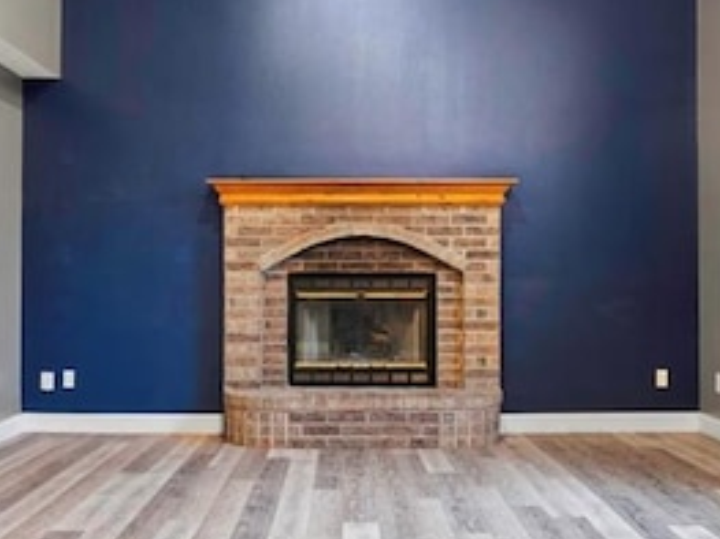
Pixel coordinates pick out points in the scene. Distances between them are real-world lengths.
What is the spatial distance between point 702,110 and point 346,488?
3442 millimetres

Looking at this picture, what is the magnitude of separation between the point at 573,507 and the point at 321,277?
7.94 feet

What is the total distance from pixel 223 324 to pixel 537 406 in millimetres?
2124

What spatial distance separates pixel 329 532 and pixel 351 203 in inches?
101

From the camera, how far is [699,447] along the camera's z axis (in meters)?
5.13

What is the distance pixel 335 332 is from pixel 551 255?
59.6 inches

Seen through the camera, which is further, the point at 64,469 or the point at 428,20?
the point at 428,20

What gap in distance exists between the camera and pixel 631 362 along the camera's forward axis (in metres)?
5.70

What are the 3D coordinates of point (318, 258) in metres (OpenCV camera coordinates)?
(-0.26, -0.07, 5.64)

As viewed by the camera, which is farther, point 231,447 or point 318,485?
point 231,447

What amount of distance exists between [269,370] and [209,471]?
3.83 feet

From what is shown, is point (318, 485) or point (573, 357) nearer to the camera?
point (318, 485)

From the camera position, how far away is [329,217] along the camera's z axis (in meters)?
5.56

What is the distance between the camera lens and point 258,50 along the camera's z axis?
573 centimetres

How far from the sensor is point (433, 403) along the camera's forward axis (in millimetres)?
5291

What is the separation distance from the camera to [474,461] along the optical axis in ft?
16.0

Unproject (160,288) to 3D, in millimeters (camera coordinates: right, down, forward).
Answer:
(-1303, 126, 5689)

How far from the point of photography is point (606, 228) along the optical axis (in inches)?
225

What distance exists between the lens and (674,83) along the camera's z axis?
574 cm

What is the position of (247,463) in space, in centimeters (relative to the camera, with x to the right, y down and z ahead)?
(-61, 107, 477)

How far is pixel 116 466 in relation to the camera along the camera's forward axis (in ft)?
15.3
